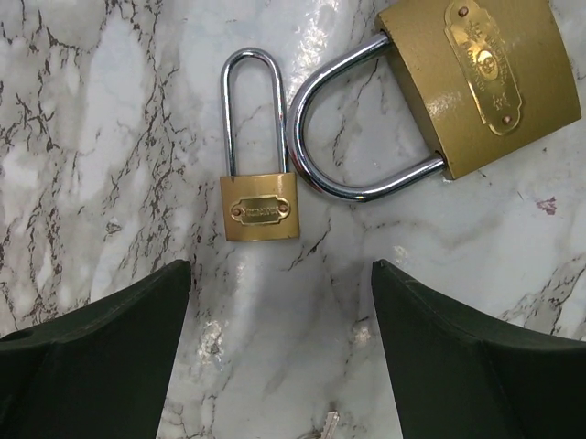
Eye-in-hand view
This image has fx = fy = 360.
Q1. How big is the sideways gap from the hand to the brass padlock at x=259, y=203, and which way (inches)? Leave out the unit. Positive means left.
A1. +0.3

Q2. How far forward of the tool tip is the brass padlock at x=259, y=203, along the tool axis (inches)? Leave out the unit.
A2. 0.5

